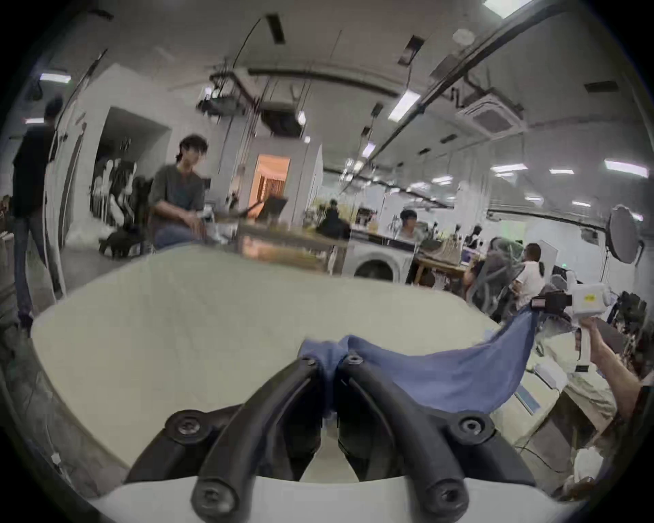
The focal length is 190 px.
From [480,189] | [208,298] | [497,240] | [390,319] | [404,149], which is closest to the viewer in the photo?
[208,298]

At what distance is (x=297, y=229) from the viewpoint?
4.776 ft

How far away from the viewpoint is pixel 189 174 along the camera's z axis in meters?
1.196

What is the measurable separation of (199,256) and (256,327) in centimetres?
68.2

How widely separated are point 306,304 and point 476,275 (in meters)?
1.558

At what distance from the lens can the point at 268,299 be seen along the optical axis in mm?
704

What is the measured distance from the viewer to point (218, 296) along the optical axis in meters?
0.621

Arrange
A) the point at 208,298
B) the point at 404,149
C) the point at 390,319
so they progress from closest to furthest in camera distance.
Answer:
the point at 208,298
the point at 390,319
the point at 404,149

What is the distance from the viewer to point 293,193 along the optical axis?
6073 mm

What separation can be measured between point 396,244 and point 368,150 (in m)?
6.250

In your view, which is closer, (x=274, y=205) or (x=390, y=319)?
(x=390, y=319)

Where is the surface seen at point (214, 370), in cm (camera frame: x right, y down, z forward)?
(-24.3, 23.3, 32.9)

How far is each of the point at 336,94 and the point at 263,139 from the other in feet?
9.890

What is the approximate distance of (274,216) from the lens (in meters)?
1.614

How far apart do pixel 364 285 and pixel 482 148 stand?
7.784m

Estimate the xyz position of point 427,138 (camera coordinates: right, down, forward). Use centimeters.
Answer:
(431.4, -535.7, 656.6)

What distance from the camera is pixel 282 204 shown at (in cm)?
168.6

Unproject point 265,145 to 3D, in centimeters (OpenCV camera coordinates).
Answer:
(-205.9, -389.6, 554.6)

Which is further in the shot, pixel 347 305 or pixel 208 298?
pixel 347 305

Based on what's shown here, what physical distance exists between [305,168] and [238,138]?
2.421 m

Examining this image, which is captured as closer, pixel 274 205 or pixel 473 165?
pixel 274 205

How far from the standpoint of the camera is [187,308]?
0.486m

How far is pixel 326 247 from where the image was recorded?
140.7 cm
